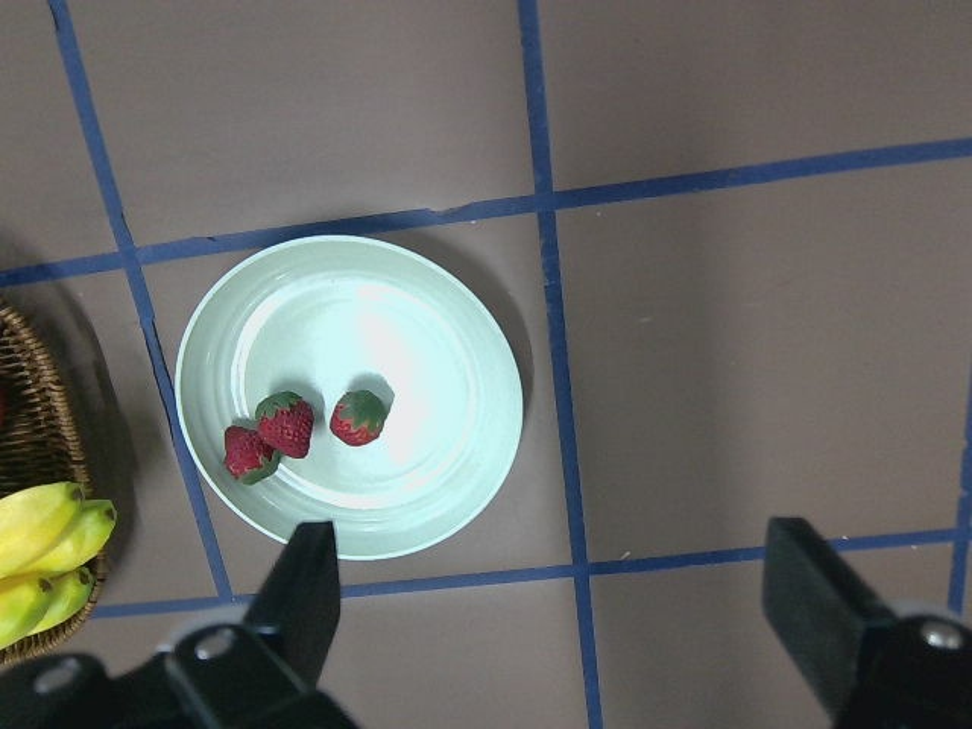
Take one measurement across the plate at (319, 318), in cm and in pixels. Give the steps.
Actual span ~ 19.8 cm
Edge pixels: (179, 349), (519, 443)
Span in the image = sqrt((519 - 179)**2 + (443 - 349)**2) = 353 px
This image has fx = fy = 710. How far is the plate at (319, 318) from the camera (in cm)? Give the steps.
Distance = focal length * actual span / span in the image = 710 * 19.8 / 353 = 39.8 cm
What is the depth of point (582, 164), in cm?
38.0
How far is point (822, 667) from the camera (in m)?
0.117
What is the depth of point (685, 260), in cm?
39.5
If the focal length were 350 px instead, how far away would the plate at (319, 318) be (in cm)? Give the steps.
Distance = focal length * actual span / span in the image = 350 * 19.8 / 353 = 19.6 cm
